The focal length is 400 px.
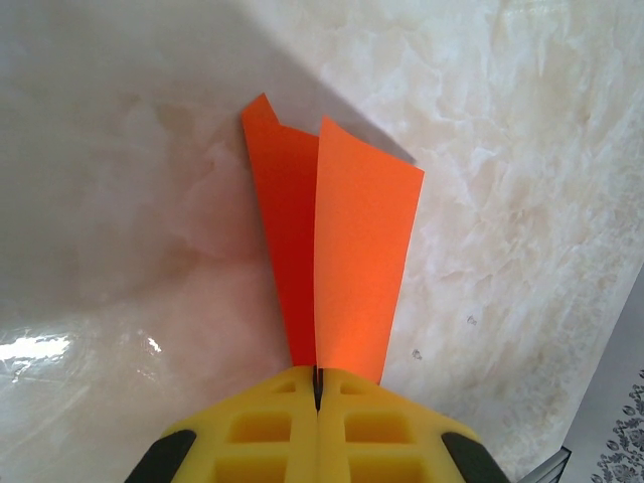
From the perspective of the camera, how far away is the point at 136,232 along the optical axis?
102 mm

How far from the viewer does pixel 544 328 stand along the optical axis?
344 millimetres

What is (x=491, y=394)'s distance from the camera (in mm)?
310

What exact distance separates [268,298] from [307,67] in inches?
2.95

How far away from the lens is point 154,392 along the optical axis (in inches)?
4.73

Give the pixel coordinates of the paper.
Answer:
[337,242]

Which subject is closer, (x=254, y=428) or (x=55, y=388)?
(x=254, y=428)

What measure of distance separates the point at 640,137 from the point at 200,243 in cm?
40.4

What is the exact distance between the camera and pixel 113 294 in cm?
10.3

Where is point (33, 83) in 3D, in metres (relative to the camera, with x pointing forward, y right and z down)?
(0.080, -0.057, -0.033)

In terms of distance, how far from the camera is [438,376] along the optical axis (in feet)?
0.788

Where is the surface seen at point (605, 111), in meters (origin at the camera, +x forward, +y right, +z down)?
(0.274, 0.203, -0.094)

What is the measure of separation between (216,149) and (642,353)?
2.340 ft

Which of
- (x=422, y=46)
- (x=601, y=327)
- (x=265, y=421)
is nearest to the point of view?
(x=265, y=421)

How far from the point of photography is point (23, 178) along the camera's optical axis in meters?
0.084

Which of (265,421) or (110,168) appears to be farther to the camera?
(110,168)

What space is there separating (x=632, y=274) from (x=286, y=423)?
59.6 cm

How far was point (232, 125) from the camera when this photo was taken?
0.109m
